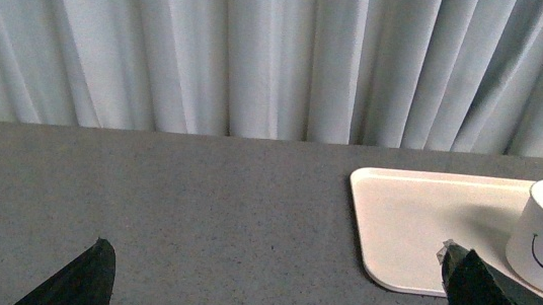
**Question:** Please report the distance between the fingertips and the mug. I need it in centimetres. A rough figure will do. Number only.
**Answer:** 40

